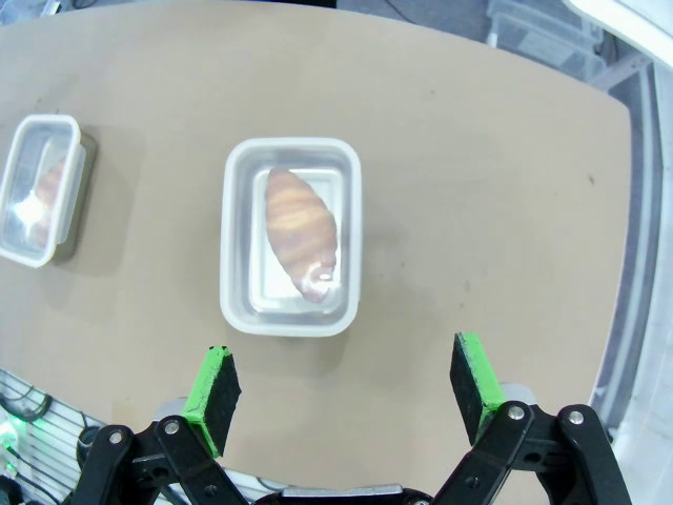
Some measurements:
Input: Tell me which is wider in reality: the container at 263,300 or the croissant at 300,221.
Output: the container
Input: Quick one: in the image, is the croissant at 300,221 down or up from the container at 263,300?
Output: up
